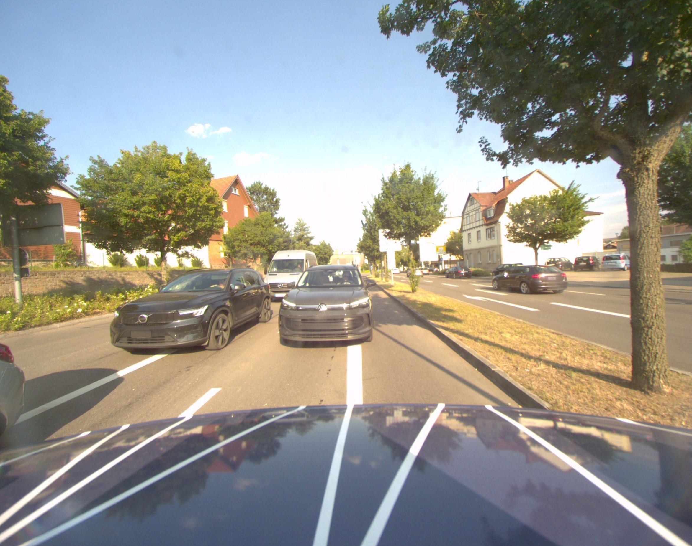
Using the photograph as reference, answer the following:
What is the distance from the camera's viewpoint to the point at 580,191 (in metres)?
18.9

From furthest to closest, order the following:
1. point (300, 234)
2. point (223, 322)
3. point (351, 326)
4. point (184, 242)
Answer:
point (300, 234), point (184, 242), point (223, 322), point (351, 326)

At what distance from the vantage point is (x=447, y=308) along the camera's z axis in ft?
30.3

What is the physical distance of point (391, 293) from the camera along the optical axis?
49.5 ft

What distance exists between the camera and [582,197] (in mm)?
18782

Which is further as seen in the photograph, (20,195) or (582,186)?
(582,186)

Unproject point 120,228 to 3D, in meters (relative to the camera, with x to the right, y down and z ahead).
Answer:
(-11.87, -2.38, 14.41)

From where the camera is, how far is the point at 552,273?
1134cm

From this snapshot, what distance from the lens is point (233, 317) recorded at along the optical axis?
5.85 metres

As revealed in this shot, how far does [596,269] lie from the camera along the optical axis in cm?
2787

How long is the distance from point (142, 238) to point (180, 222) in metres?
2.00

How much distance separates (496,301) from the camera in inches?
453

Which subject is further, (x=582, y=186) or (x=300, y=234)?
(x=300, y=234)

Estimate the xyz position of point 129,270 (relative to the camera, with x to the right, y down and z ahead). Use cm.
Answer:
(-1759, -18, 2226)

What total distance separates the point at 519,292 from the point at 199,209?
18152 millimetres

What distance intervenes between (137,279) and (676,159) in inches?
1077

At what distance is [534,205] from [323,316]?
22975 millimetres

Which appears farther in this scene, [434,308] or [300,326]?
[434,308]

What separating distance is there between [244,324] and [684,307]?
44.9 ft

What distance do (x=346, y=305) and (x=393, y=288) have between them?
556 inches

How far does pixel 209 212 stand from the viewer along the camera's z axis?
1654cm

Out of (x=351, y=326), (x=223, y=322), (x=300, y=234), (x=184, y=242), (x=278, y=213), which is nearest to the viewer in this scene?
(x=351, y=326)

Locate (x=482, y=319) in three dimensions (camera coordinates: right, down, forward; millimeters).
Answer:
(3734, 1265, 7274)
